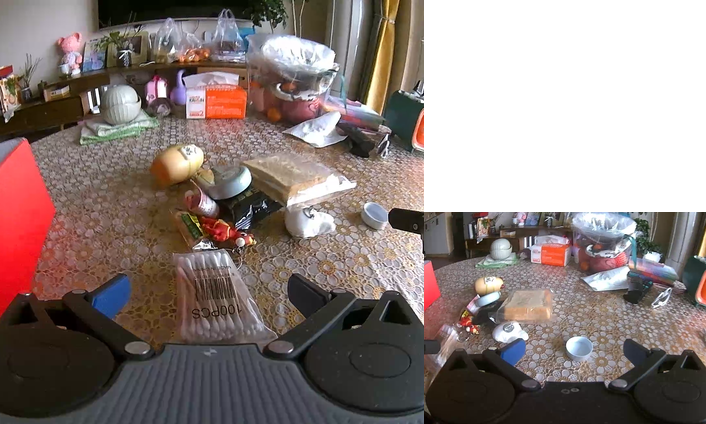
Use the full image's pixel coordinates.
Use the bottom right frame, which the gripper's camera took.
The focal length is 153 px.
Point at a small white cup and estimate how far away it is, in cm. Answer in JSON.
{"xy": [579, 348], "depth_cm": 22.6}
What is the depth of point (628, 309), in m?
0.337
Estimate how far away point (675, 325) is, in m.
0.300
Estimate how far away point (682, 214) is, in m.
1.023
